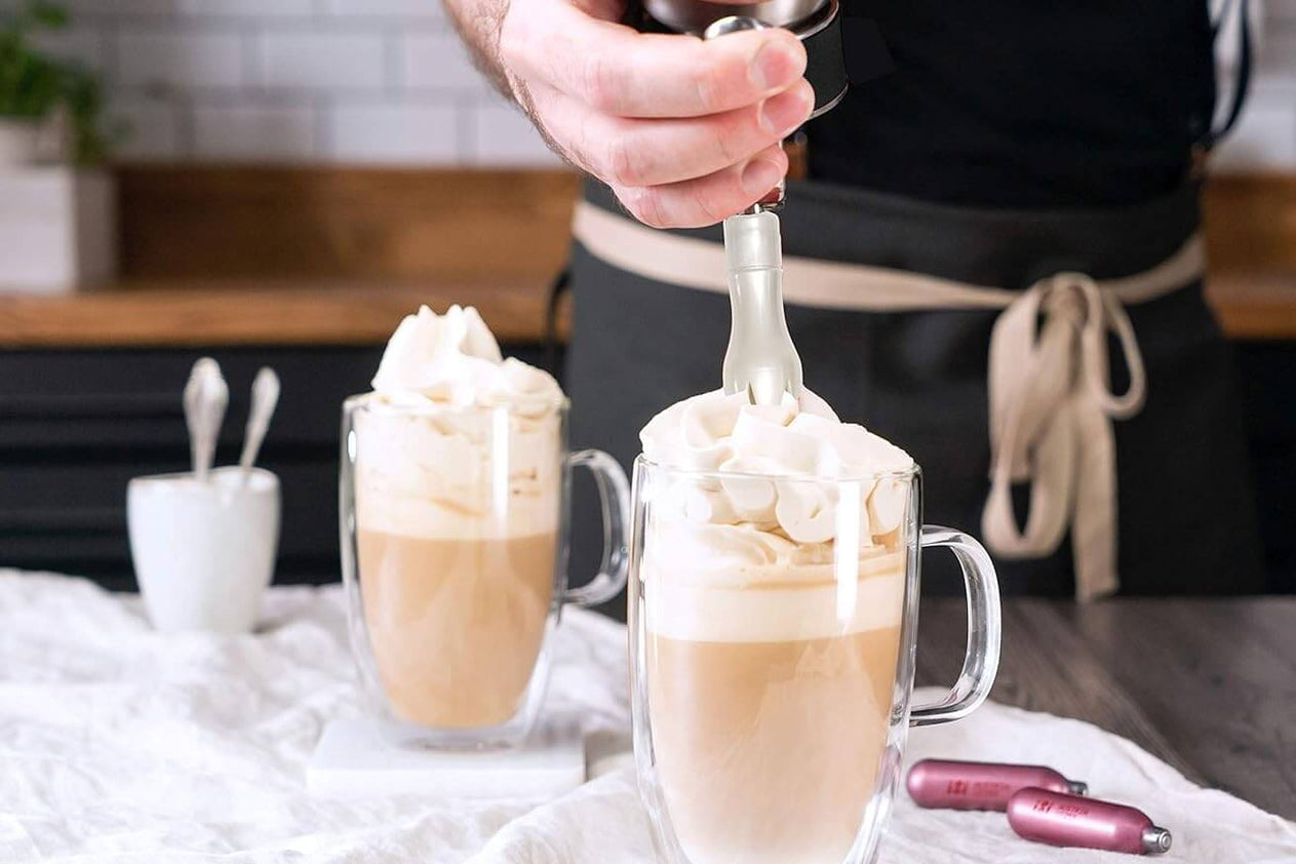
Input: Of the two, the white marble coaster at column 440, row 773 and the whipped cream swirl at column 776, row 479, which is closest to the camera?
A) the whipped cream swirl
B) the white marble coaster
Output: A) the whipped cream swirl
Input: From the camera, how far is the pink nitrous oxide charger at column 980, row 783?
A) 166.7 cm
B) 278.7 cm
C) 99.7 cm
D) 466.2 cm
Output: C) 99.7 cm
Input: Which has the larger depth value, pixel column 1046, row 112 or the coffee drink at column 773, row 633?
A) the coffee drink at column 773, row 633
B) pixel column 1046, row 112
Output: B) pixel column 1046, row 112
